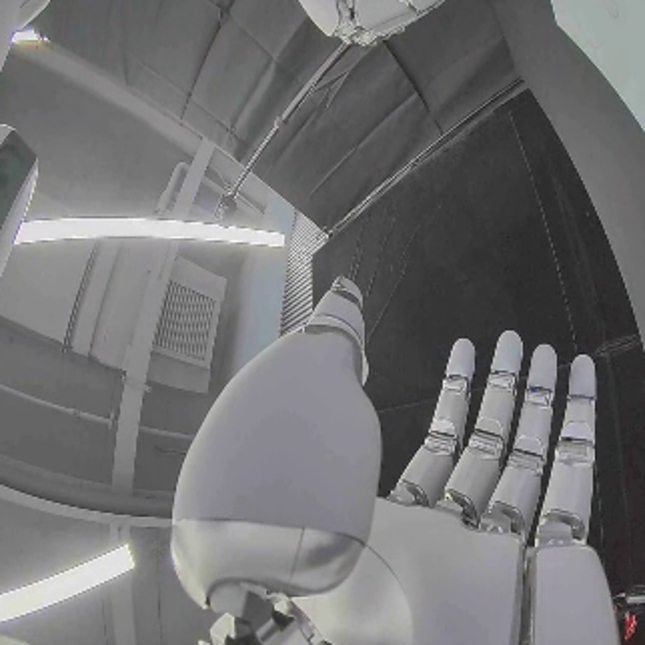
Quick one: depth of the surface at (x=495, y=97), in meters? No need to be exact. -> 0.83 m.
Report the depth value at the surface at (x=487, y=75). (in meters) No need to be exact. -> 0.94 m.
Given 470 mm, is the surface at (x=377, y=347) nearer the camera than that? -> No.
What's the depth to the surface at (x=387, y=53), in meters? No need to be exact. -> 0.91 m.
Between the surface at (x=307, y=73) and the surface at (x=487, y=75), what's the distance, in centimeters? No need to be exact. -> 84 cm.
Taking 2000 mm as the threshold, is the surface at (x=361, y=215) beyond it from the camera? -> No.
